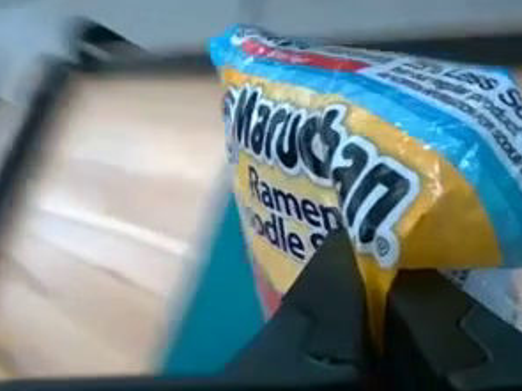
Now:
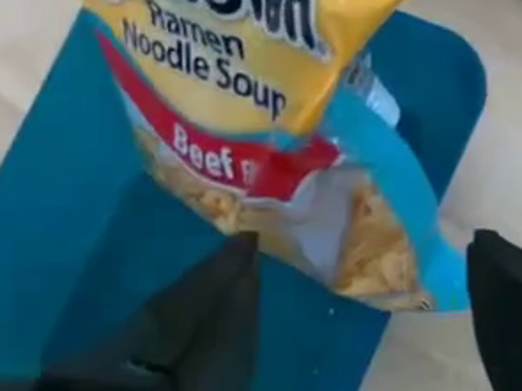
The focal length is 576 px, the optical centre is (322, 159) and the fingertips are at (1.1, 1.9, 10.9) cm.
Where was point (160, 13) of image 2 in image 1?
[256, 183]
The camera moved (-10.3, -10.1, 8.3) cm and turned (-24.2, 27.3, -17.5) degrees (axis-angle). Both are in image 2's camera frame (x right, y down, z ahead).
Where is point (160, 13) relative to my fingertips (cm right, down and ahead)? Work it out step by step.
In image 1: (256, 183)
Lens distortion: small
Without the rotation = (256, 183) rotated by (24.2, -27.3, 17.5) degrees = (-48, -176)
Disparity in x = -48 - 160 = -208 px
Pixels from centre = -48 - 322 = -370 px
Depth = (focal length * move right - pixels from centre * move ahead) / disparity = (576 * (-10.3) - (-370) * 8.3) / (-208) = (-5932.8 - (-3071)) / (-208) = -2861.8 / (-208) = 13.8 cm
Right of the camera = (x - centre x) * depth / focal length = (160 - 322) * 13.8 / 576 = -3.9 cm
Down from the camera = (y - centre y) * depth / focal length = (13 - 159) * 13.8 / 576 = -3.5 cm
Offset = (right, down, depth) - fingertips = (-3.9, -3.5, 13.8) - (1.1, 1.9, 10.9) = (-5.0, -5.4, 2.9) cm
Between the fingers? no
